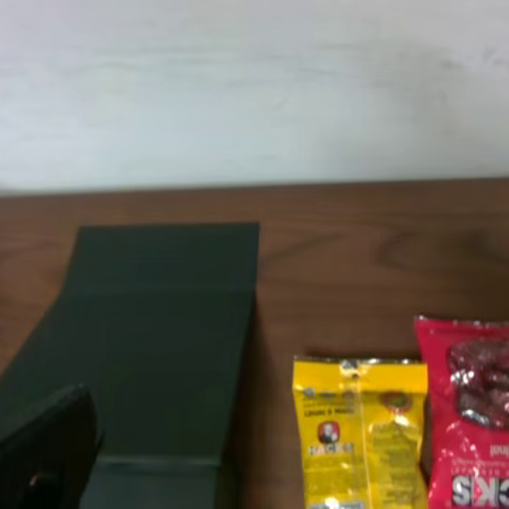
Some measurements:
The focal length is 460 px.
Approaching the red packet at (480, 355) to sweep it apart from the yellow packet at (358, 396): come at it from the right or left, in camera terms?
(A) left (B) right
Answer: A
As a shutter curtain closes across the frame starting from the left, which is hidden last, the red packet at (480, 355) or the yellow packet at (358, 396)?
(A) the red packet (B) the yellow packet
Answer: A
